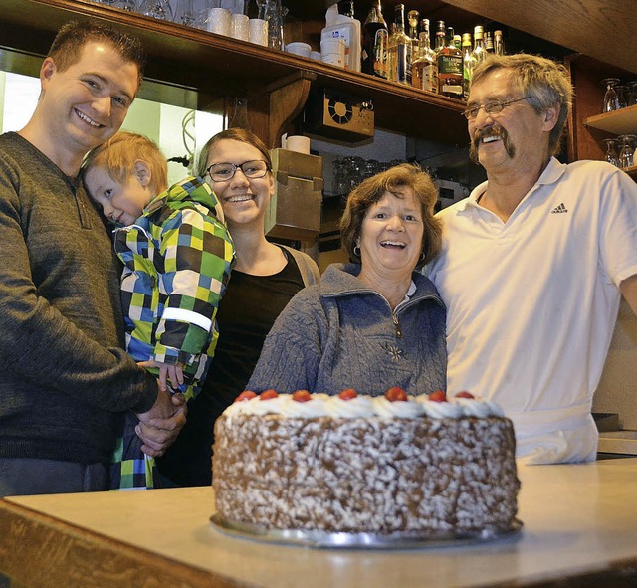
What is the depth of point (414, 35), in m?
3.49
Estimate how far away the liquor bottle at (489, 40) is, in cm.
370.3
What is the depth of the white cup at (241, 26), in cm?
288.5
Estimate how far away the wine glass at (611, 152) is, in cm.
360.5
